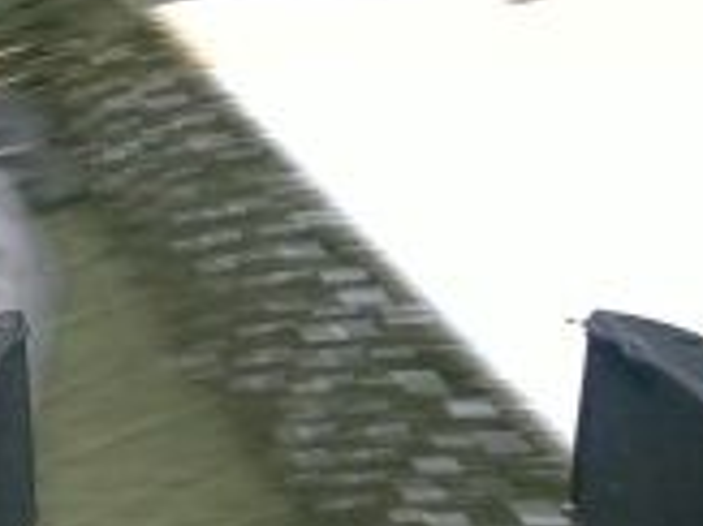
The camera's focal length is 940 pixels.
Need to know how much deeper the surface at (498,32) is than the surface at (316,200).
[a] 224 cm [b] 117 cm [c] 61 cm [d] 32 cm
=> d
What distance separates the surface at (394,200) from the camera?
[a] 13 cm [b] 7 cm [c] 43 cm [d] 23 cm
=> c
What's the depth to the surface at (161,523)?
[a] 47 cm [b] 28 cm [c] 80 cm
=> b
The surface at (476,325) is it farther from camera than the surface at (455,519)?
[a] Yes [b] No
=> a
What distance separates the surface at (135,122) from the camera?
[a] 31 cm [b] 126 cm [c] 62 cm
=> a
